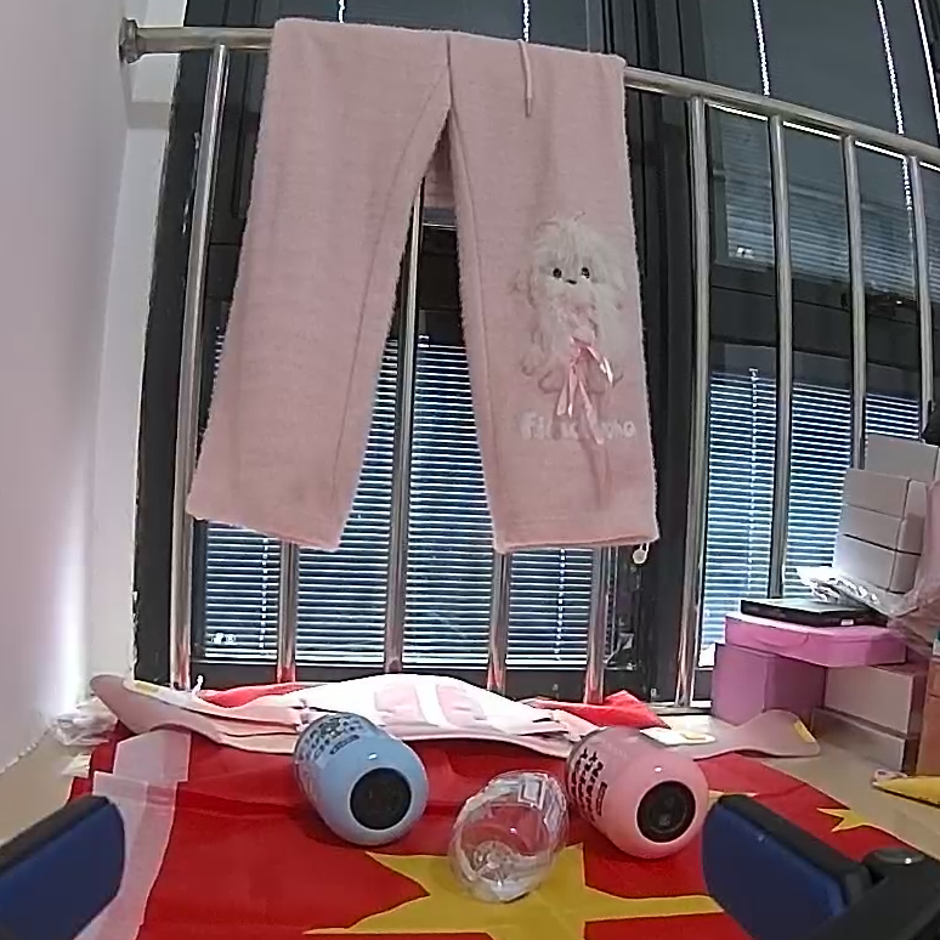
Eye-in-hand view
- To slide the pink cup at x=635, y=793 away from the blue cup at x=358, y=776, which way should I push it, right or left, from the camera's view?
1) left
2) right
- 2
- If you number the objects in this photo along a horizontal line so that the pink cup at x=635, y=793 gets a smaller number than the blue cup at x=358, y=776, do you start counting from the left or right?
1) left
2) right
- 2
